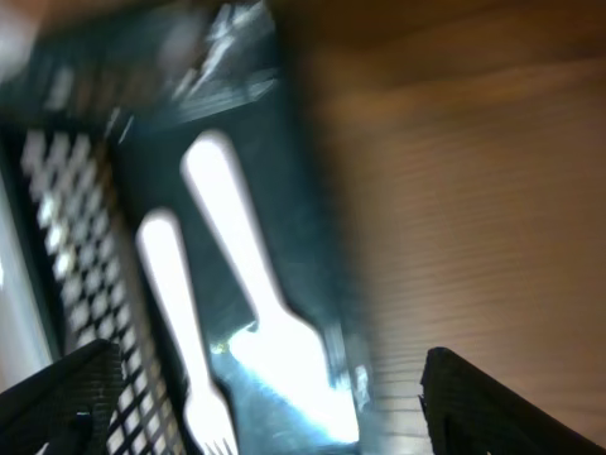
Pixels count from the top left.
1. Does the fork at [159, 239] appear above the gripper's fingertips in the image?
Yes.
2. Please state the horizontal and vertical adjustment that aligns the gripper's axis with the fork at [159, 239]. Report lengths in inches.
Shift 2.6in left and 1.5in down.
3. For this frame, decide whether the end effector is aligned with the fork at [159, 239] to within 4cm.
No.
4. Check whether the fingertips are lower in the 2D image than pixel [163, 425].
No.
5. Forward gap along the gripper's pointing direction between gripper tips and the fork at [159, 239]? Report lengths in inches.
Roughly 5.8in ahead of the tips.
